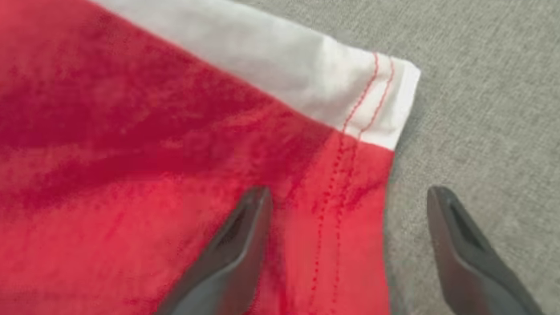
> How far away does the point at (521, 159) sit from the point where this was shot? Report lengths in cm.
Seen from the camera, the point at (521, 159) lies at a depth of 10.6 centimeters.
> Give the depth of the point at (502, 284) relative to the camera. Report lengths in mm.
The range from the camera to the point at (502, 284) is 67 millimeters.
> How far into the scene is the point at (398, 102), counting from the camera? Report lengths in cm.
The range from the camera to the point at (398, 102) is 11.2 centimeters.
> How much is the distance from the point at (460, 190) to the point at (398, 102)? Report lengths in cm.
From the point at (460, 190) to the point at (398, 102) it is 3.2 centimeters.
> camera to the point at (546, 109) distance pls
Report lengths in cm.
From the lens, the point at (546, 109) is about 11.0 centimeters away.
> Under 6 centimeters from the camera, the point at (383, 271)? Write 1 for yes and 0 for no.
0
